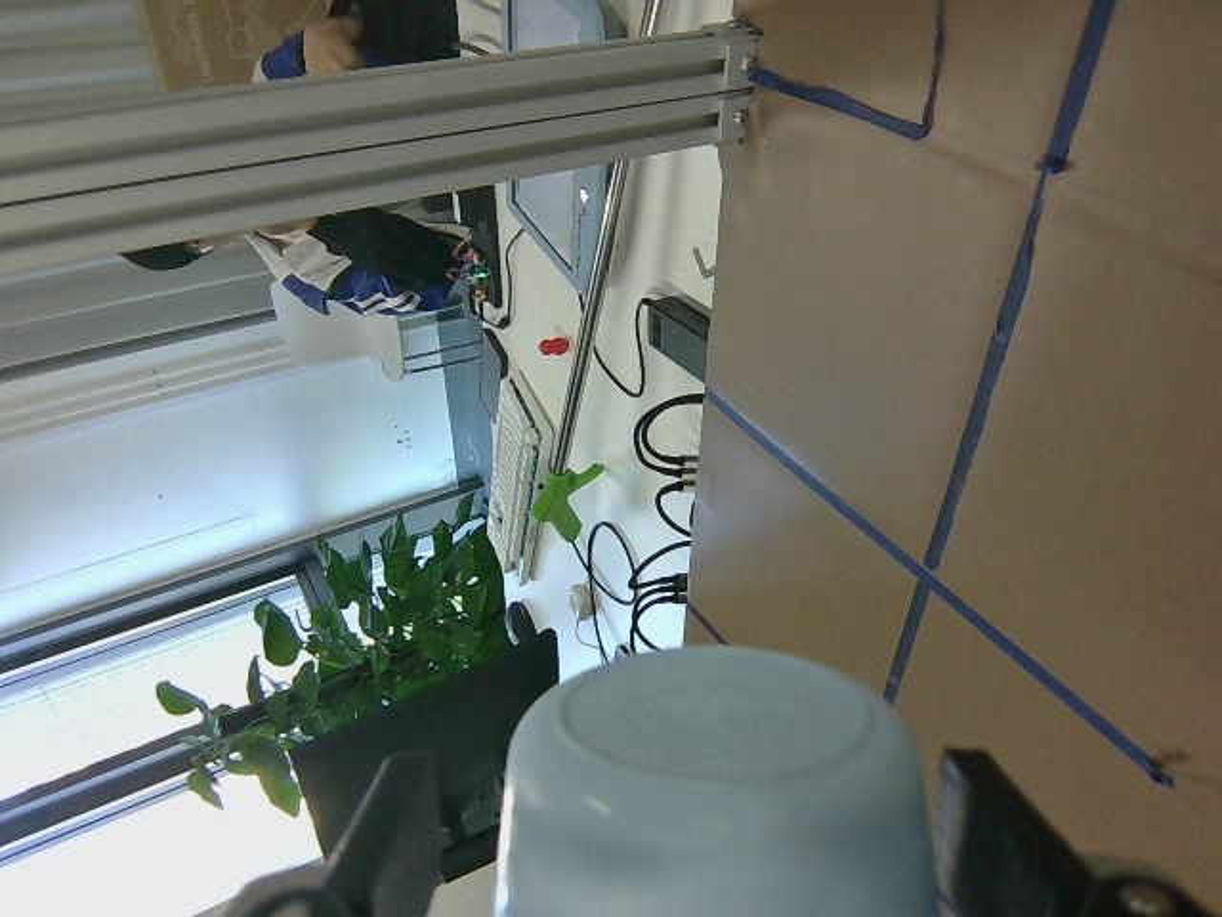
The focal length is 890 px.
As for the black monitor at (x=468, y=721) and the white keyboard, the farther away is the white keyboard.
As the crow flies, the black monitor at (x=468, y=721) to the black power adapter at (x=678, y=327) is 54.0 cm.
